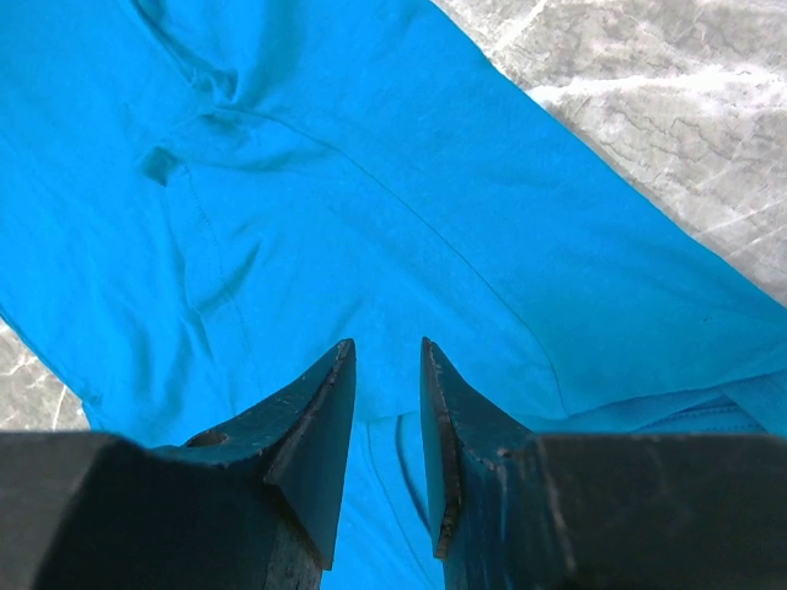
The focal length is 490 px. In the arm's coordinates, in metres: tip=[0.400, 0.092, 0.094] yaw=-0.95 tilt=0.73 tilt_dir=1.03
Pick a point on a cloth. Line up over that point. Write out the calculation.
Cloth: pixel (309, 186)
Spot straight below the gripper: (450, 298)
Error right in the image ≈ -0.070 m
Error up in the image ≈ 0.050 m
Image right, in the arm's axes = (cos(yaw), sin(yaw)) = (cos(-0.95), sin(-0.95)) = (0.582, -0.813)
Image up, in the arm's axes = (-sin(yaw), cos(yaw)) = (0.813, 0.582)
Move = error right × image right + error up × image up = -0.070 × (0.582, -0.813) + 0.050 × (0.813, 0.582) = (0.000, 0.086) m
Goal = tip + move = (0.400, 0.092) + (0.000, 0.086) = (0.400, 0.178) m
Length of the move = √(0.000² + 0.086²) = 0.086 m
Already lined up (within 0.02 m)? 0.086 ≥ 0.02, so no
